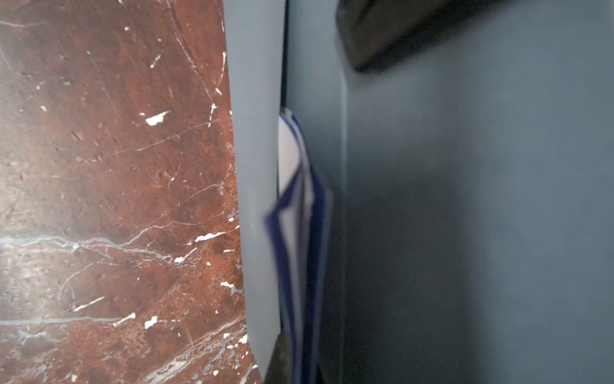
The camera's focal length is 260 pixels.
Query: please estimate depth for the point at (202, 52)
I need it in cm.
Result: Maybe 15.1cm.
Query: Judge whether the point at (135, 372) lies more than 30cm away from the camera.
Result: no
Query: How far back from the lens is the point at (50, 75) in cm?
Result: The point at (50, 75) sits about 11.9cm away.
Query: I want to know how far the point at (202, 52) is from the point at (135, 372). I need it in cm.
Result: roughly 19.2cm
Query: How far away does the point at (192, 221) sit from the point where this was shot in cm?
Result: Approximately 16.1cm.
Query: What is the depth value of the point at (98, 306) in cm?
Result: Its depth is about 14.1cm.
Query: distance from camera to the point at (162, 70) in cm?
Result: 14.2cm, roughly.
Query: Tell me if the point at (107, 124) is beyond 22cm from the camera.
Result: no
